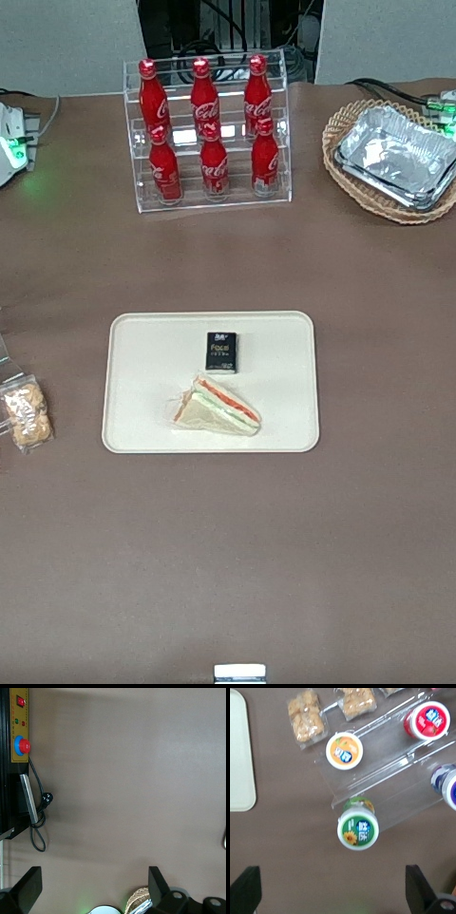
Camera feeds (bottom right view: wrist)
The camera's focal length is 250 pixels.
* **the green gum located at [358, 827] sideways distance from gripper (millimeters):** right by 19
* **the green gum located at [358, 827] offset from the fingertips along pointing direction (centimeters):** 16.6
